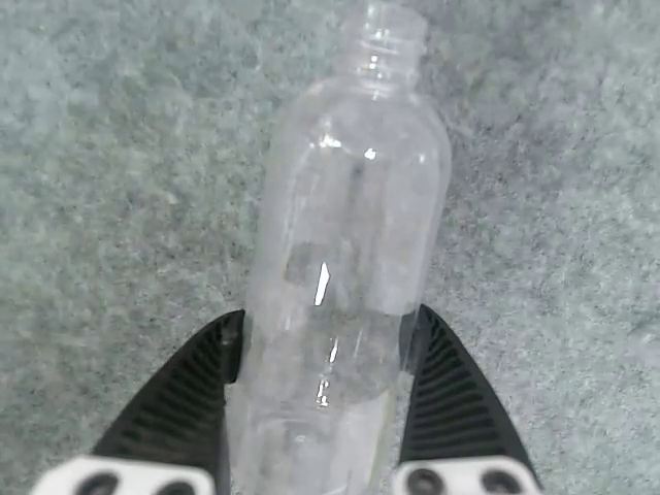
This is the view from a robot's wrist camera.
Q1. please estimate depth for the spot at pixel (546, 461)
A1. about 22 centimeters

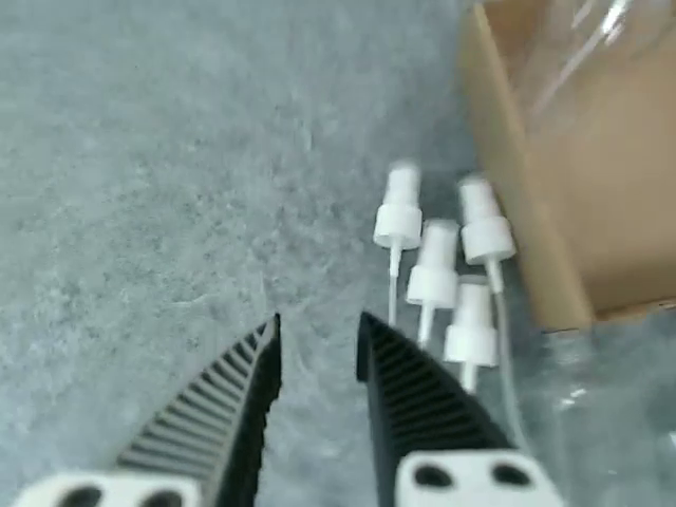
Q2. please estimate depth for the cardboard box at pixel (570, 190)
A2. about 23 centimeters

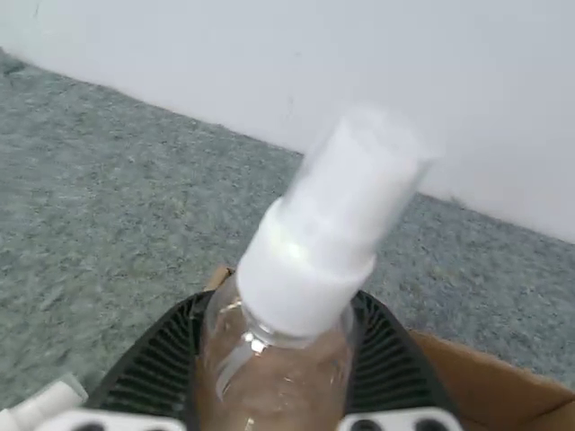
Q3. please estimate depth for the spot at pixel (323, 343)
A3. about 11 centimeters

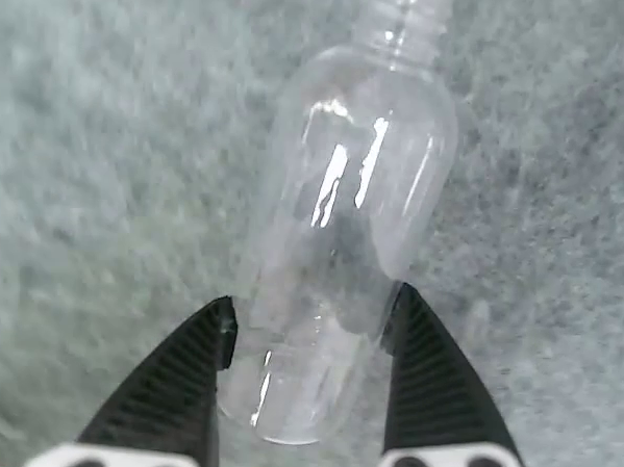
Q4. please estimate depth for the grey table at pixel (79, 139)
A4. about 13 centimeters

